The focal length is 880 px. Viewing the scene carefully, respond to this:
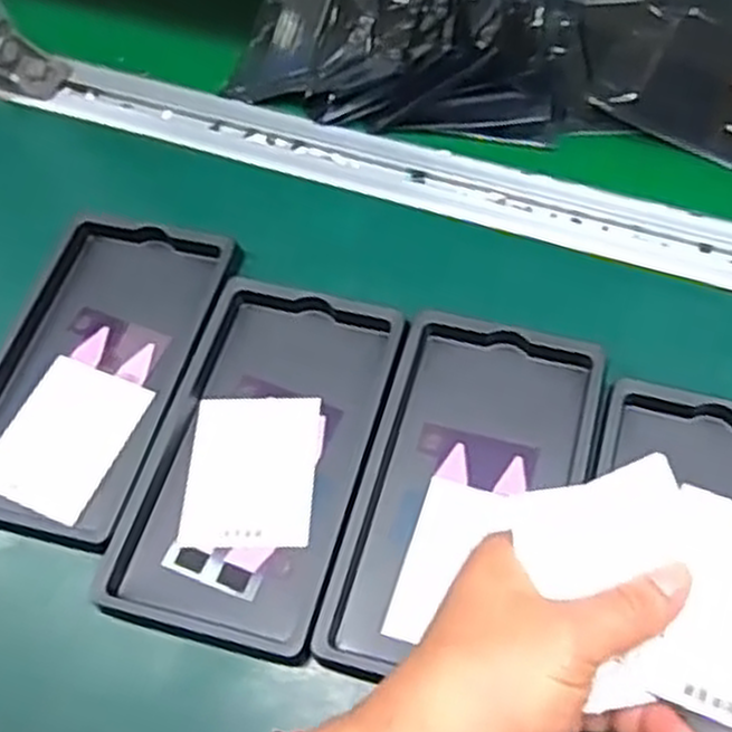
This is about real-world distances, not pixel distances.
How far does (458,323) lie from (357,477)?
0.294 ft

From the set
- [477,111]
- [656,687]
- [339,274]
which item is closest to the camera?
[656,687]

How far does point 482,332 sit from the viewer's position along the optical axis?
1.351ft

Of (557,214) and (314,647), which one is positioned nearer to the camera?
(314,647)

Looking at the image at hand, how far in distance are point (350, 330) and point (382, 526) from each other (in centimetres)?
9.5

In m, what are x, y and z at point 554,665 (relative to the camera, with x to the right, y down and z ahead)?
(0.056, 0.086, 0.260)

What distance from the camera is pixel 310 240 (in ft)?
1.94

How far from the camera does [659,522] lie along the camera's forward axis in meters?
0.30

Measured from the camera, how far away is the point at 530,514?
30.0cm

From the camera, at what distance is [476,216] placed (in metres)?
0.47

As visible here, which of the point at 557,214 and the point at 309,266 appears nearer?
the point at 557,214

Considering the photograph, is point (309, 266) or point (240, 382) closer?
point (240, 382)

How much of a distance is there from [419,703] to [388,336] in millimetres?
185

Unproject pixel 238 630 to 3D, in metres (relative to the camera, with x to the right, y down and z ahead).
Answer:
(-0.050, 0.105, 0.371)

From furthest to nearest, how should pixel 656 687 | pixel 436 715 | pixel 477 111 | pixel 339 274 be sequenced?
1. pixel 339 274
2. pixel 477 111
3. pixel 656 687
4. pixel 436 715

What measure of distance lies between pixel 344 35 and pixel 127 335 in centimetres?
21.0

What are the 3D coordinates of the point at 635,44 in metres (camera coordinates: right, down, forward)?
(0.160, -0.191, 0.491)

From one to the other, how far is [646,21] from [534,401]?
25.5 centimetres

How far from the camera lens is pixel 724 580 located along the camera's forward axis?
29.3 cm

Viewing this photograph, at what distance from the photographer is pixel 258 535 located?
39.3 cm

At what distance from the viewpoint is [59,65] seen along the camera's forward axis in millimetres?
525

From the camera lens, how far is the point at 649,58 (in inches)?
18.99

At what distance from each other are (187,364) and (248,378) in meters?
0.03
